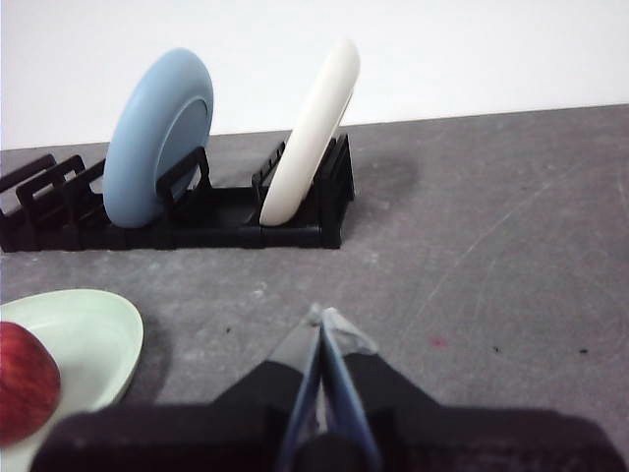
* **the spot at pixel (214, 344) → the rack at (227, 221) length:** 7.6in.
* **distance to the blue plate at (156, 139) minus distance to the spot at pixel (595, 439):** 13.7in.
* **distance to the beige plate at (310, 128) minus distance to the spot at pixel (142, 445):** 11.8in.
